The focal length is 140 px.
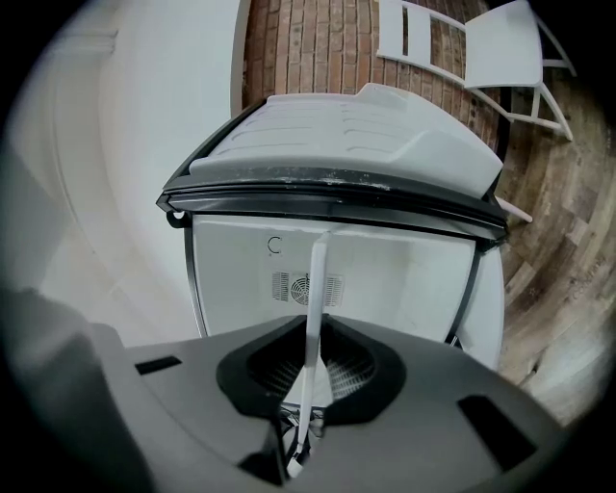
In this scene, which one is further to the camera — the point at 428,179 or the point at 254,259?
the point at 254,259

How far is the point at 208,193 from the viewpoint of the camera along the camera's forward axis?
12.5 cm

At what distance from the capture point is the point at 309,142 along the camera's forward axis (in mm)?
166

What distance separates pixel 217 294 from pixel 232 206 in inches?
6.94

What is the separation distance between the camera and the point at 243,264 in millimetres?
308

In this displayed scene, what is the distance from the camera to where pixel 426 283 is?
0.238m

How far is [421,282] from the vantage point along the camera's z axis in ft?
0.838

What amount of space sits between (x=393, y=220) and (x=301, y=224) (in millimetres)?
98

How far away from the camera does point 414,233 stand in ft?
0.495

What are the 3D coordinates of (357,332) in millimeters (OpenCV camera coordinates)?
(28, 52, 77)

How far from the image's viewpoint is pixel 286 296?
0.404 meters

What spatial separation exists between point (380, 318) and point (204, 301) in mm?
429

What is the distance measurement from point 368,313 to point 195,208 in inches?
17.78

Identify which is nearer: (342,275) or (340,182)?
(340,182)

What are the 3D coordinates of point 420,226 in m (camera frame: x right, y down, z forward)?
(0.120, -0.020, 0.136)

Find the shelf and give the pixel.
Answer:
(317, 289)

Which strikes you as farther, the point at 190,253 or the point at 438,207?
the point at 190,253

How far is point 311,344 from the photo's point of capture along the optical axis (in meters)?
0.093
